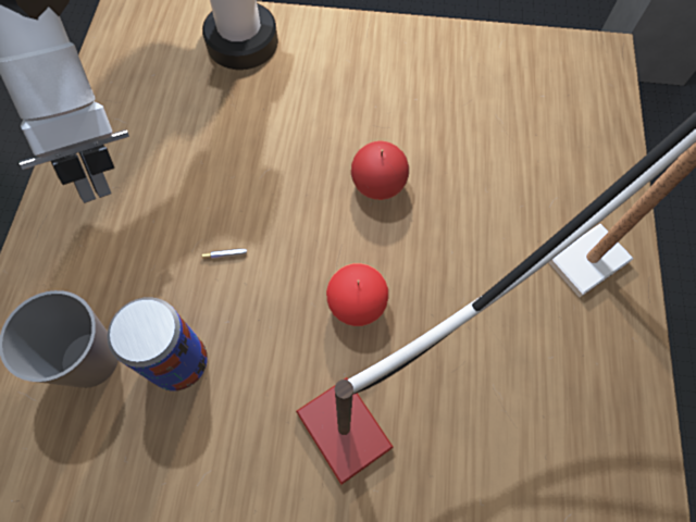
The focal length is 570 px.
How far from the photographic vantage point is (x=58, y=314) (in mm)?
585

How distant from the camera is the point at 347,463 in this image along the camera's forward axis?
0.57 m

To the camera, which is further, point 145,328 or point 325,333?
point 325,333

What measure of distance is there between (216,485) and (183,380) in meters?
0.11

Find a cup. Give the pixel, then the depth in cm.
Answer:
(57, 342), 60.9 cm

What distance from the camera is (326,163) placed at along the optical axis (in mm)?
731

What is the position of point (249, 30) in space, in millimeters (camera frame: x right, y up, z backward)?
(-132, 309, -758)

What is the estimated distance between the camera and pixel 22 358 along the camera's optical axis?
21.80 inches

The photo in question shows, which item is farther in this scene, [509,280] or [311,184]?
[311,184]

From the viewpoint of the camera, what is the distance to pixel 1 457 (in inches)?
23.02

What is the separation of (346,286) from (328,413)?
13.4 cm

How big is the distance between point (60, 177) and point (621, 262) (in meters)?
0.61

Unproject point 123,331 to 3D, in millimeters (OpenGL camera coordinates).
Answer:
(-204, -64, -514)

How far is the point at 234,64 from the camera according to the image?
77.8 cm

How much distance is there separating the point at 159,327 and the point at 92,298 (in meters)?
0.19

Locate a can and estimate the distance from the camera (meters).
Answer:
(157, 344), 0.509 meters

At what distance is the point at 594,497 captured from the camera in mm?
573

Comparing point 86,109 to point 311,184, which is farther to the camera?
point 311,184

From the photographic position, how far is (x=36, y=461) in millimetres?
583

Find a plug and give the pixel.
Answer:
[225,253]
